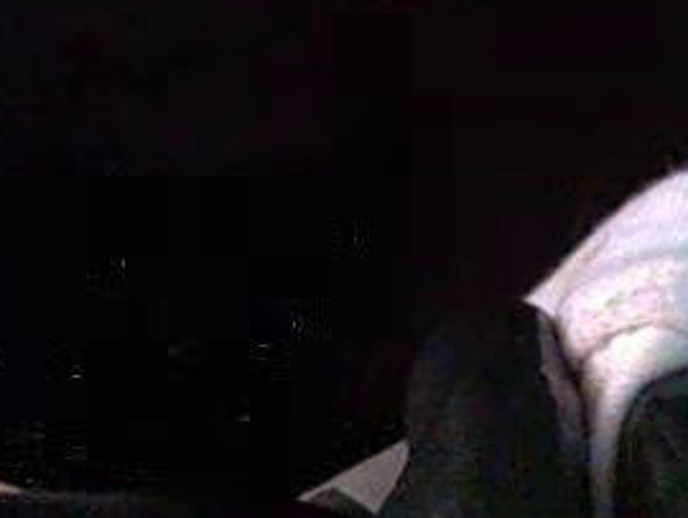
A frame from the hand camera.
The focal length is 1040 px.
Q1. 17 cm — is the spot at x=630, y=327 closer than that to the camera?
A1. Yes

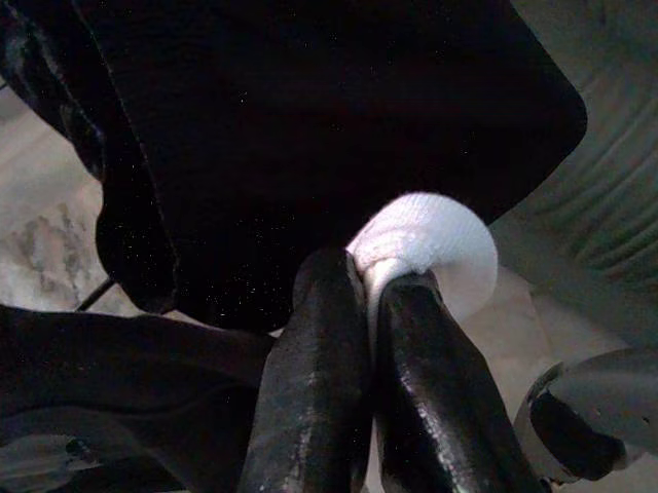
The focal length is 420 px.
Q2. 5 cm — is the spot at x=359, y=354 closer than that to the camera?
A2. No

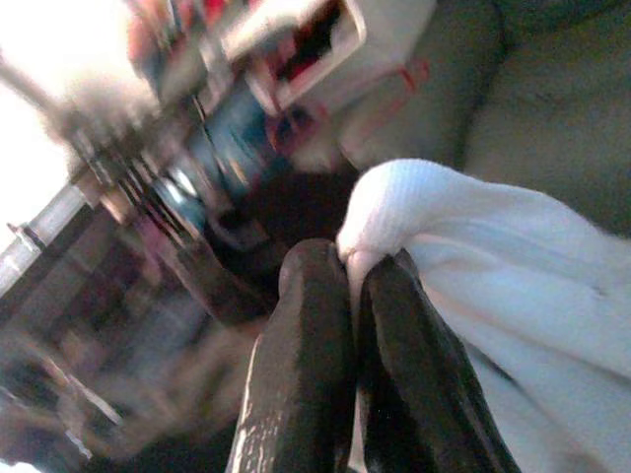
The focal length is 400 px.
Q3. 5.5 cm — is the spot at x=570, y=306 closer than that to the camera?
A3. No

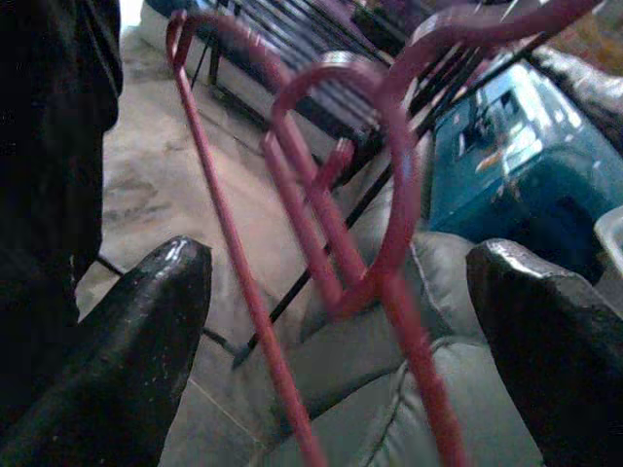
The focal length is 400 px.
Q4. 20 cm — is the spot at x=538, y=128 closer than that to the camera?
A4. No

